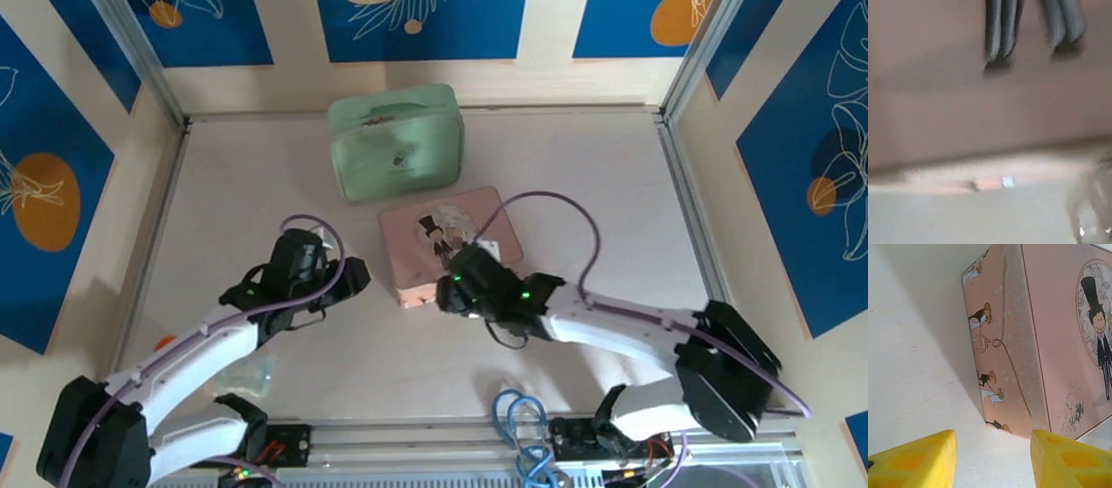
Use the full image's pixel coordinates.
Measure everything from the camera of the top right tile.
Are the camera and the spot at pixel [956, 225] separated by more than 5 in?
Yes.

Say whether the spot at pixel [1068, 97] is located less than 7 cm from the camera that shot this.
No.

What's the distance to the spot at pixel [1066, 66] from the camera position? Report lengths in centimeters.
Estimated at 10 cm.

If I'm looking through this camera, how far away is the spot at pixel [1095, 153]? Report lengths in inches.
4 in from the camera.

